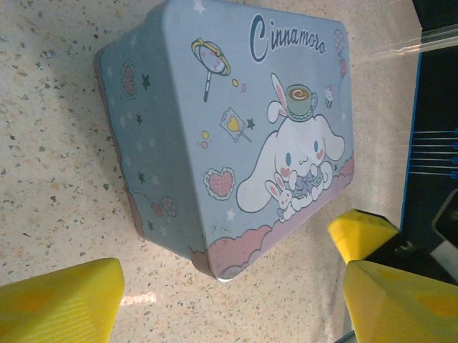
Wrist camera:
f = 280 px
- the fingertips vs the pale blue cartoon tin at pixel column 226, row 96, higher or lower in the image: lower
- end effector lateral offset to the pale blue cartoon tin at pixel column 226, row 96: left 0.003 m
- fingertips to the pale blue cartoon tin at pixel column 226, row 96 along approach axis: 0.059 m
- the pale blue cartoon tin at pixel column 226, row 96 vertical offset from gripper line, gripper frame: up 0.046 m
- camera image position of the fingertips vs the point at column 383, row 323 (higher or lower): higher
